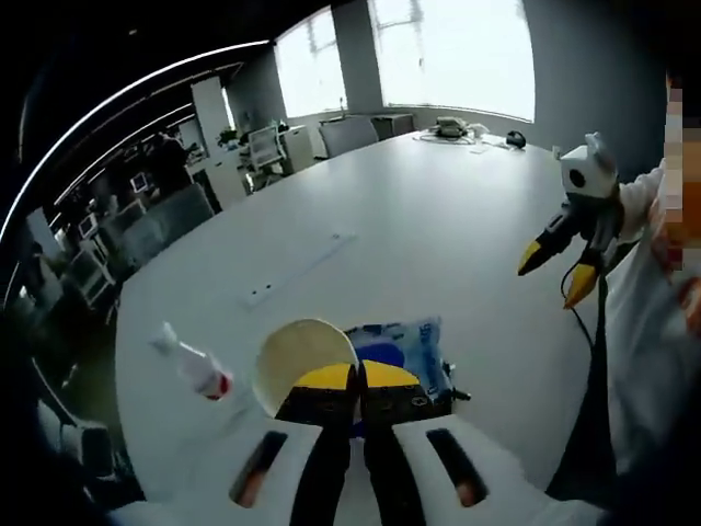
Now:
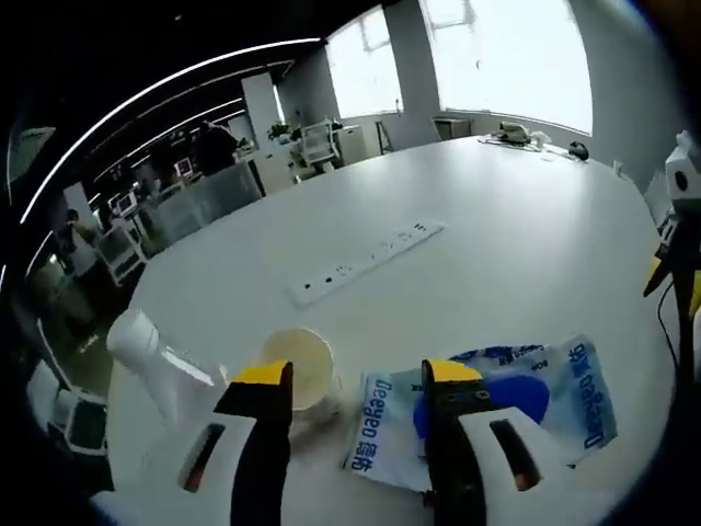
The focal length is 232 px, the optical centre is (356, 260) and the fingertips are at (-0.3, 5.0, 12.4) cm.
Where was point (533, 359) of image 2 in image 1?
[394, 333]
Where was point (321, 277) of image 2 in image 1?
[264, 284]
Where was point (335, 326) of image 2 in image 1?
[274, 318]
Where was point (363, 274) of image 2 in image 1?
[300, 275]
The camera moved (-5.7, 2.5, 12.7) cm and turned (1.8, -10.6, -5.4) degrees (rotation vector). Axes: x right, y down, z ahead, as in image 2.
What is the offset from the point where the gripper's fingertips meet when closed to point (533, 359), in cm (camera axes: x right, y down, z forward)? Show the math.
Same point in image 1: (394, 333)
Lens distortion: too large to triangulate
Depth ≈ 13.5 cm
Right of the camera ≈ 14.5 cm
Down from the camera ≈ 8.1 cm
Offset = (right, down, depth) − fingertips = (14.5, 8.1, 13.5) − (-0.3, 5.0, 12.4) = (14.8, 3.1, 1.1) cm
Would the fingertips close on that exact spot? no
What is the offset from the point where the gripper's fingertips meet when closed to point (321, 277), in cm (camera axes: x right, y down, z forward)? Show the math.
Same point in image 1: (264, 284)
Lens distortion: too large to triangulate
Depth ≈ 35.4 cm
Right of the camera ≈ -5.5 cm
Down from the camera ≈ 2.6 cm
Offset = (right, down, depth) − fingertips = (-5.5, 2.6, 35.4) − (-0.3, 5.0, 12.4) = (-5.2, -2.4, 23.0) cm
Would the fingertips close on that exact spot? no
